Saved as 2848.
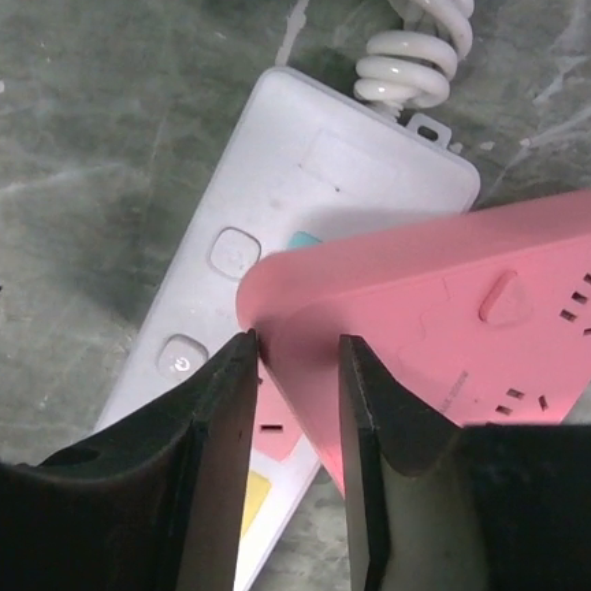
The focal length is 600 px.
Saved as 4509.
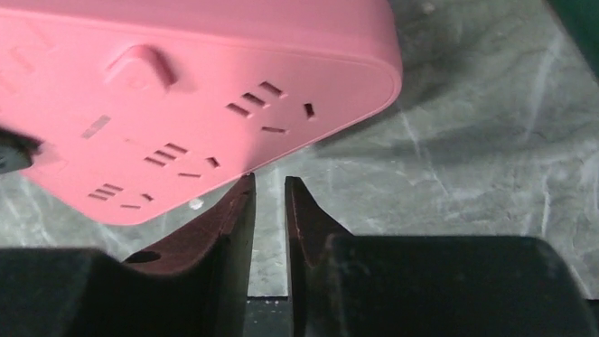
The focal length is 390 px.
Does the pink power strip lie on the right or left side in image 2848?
Right
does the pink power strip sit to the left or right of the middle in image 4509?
Left
